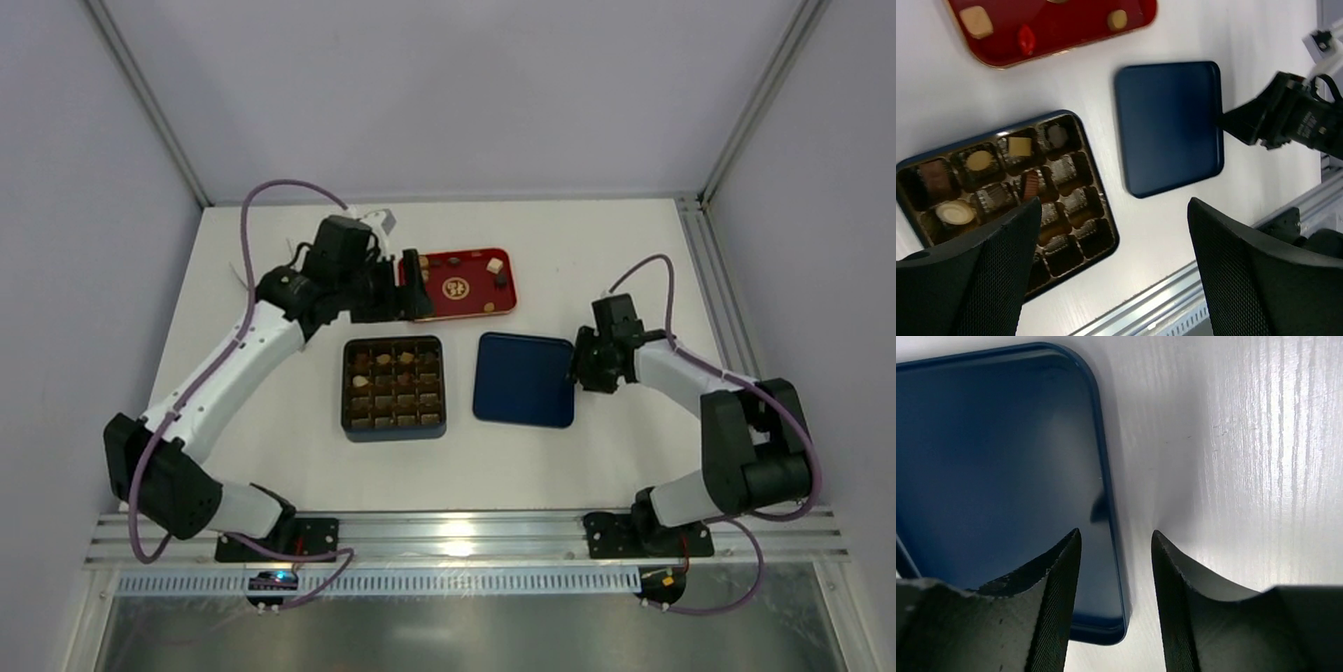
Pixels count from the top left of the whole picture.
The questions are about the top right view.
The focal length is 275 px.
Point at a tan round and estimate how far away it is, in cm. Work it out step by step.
Position in the image: (1118, 19)
Edges: (1108, 23), (1127, 16)
Span in the image = √((1127 − 1108)² + (23 − 16)²) = 20 px
Real span ≈ 2.6 cm
Depth = focal length × real span / span in the image = 275 × 2.6 / 20 = 35.8 cm
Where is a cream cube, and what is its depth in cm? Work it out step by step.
Position in the image: (976, 21)
Edges: (965, 27), (988, 15)
Span in the image = √((988 − 965)² + (27 − 15)²) = 26 px
Real span ≈ 2.6 cm
Depth = focal length × real span / span in the image = 275 × 2.6 / 26 = 27.5 cm
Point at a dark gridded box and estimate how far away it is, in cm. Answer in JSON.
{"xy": [1104, 210], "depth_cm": 32.7}
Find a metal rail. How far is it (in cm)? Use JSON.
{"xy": [1189, 294], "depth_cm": 48.9}
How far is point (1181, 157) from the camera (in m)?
0.433
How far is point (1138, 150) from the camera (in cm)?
39.5
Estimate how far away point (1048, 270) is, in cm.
31.6
